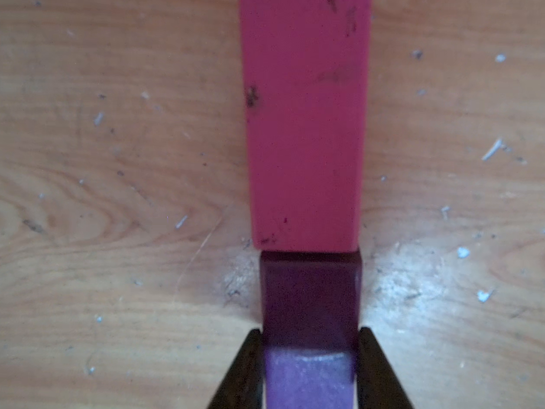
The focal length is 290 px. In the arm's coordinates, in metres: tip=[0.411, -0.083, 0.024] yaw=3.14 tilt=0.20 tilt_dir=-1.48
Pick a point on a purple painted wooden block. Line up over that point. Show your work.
Purple painted wooden block: pixel (309, 386)
Where the gripper would land: (310, 342)
Gap right in the picture ≈ 0.000 m
Gap up in the picture ≈ -0.008 m
Picture right, in the arm's axes = (cos(yaw), sin(yaw)) = (cos(3.14), sin(3.14)) = (-1.000, 0.002)
Picture up, in the arm's axes = (-sin(yaw), cos(yaw)) = (-0.002, -1.000)
Move = gap right · picture right + gap up · picture up = 0.000 · (-1.000, 0.002) + (-0.008) · (-0.002, -1.000) = (0.000, 0.008) m
Target = tip + move = (0.411, -0.083) + (0.000, 0.008) = (0.411, -0.075) m
Length of the move = √(0.000² + 0.008²) = 0.008 m
Lined up before the move (within 0.02 m)? 0.008 < 0.02, so yes
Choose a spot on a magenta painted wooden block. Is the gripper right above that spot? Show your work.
Magenta painted wooden block: pixel (305, 116)
Where the gripper would land: (310, 342)
Gap right in the picture ≈ 0.000 m
Gap up in the picture ≈ 0.069 m
Picture right, in the arm's axes = (cos(yaw), sin(yaw)) = (cos(3.14), sin(3.14)) = (-1.000, 0.002)
Picture up, in the arm's axes = (-sin(yaw), cos(yaw)) = (-0.002, -1.000)
Move = gap right · picture right + gap up · picture up = 0.000 · (-1.000, 0.002) + 0.069 · (-0.002, -1.000) = (0.000, -0.069) m
Target = tip + move = (0.411, -0.083) + (0.000, -0.069) = (0.411, -0.152) m
Length of the move = √(0.000² + (-0.069)²) = 0.069 m
Lined up (within 0.02 m)? 0.069 ≥ 0.02, so no
